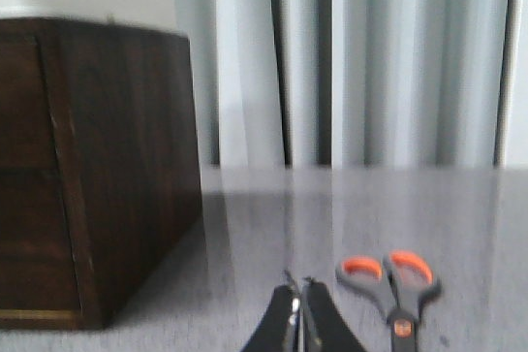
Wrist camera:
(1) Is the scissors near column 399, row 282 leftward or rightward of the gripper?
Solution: right
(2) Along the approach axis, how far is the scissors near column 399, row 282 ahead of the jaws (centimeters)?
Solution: 21.4
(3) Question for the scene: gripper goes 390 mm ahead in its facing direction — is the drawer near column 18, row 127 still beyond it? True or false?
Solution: false
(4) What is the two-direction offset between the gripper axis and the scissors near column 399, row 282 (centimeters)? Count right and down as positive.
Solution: 7.9, 12.3
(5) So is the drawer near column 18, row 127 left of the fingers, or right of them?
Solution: left
